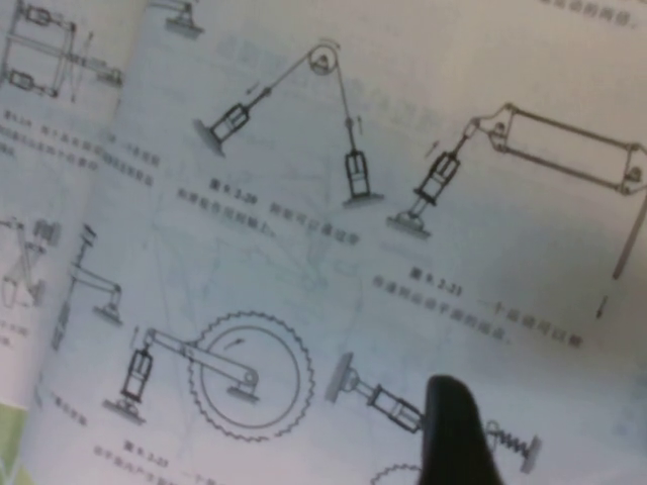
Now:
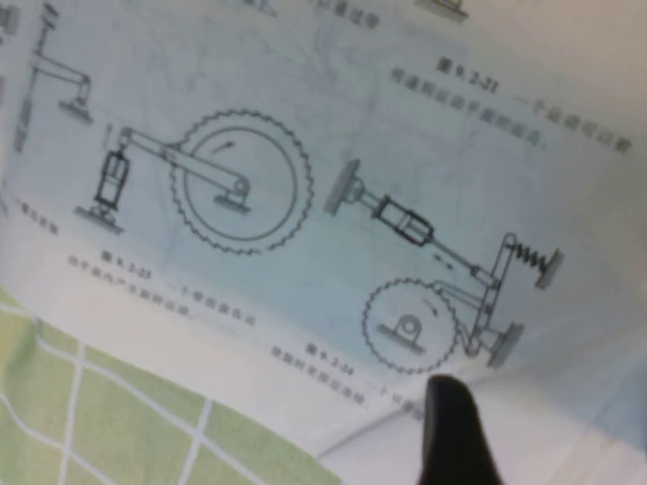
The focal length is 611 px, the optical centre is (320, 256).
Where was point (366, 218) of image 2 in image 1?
[362, 406]
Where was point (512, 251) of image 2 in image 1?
[495, 437]
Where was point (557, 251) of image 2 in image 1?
[535, 437]
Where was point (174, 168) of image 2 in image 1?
[192, 363]
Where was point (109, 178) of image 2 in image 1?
[135, 373]
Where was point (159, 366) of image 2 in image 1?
out of view
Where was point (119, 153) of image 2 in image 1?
[144, 351]
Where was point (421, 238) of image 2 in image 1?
[413, 425]
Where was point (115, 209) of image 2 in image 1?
[139, 402]
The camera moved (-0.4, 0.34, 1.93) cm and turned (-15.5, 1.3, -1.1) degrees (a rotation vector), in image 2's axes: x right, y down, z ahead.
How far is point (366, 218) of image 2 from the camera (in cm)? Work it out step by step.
In image 1: (362, 406)
Lens distortion: small
With the camera's turn undone = (362, 406) rotated by (15.5, -1.3, 1.1) degrees = (346, 238)
Shift in x = 346 - 366 = -20 px
Pixels from centre = 346 - 320 = 26 px
Depth = (focal length * move right - pixels from centre * move ahead) / shift = (611 * (-0.4) - 26 * 1.93) / (-20) = (-244.4 - 50.18) / (-20) = -294.58 / (-20) = 14.7 cm
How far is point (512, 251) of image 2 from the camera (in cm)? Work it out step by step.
In image 1: (495, 437)
Lens distortion: small
With the camera's turn undone = (495, 437) rotated by (15.5, -1.3, 1.1) degrees = (471, 269)
Shift in x = 471 - 512 = -41 px
Pixels from centre = 471 - 320 = 151 px
Depth = (focal length * move right - pixels from centre * move ahead) / shift = (611 * (-0.4) - 151 * 1.93) / (-41) = (-244.4 - 291.43) / (-41) = -535.83 / (-41) = 13.1 cm
